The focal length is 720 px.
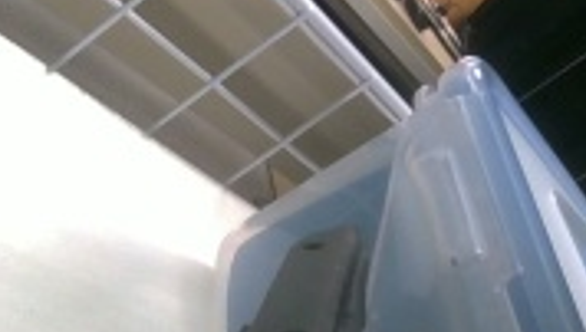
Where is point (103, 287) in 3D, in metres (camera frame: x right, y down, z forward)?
(-0.036, 0.024, 0.144)

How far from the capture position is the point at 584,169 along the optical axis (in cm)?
131.0

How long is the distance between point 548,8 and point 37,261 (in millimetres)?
1875

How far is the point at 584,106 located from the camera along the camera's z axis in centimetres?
126.9

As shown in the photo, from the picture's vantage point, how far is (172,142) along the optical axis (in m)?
0.187

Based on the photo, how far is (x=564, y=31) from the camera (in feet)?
5.737

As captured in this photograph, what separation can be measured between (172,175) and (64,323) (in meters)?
0.057

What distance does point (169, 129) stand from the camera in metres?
0.184

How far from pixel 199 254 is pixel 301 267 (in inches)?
3.35

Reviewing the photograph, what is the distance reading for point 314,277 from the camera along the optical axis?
0.286ft

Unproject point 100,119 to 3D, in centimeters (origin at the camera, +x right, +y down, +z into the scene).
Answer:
(-4.2, -1.0, 17.3)

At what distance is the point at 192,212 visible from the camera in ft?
0.589

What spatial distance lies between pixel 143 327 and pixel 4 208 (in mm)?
33

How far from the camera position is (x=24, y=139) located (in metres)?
0.151

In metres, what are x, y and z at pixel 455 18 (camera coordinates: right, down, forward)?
(0.485, -0.438, 2.116)

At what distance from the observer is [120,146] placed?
173mm
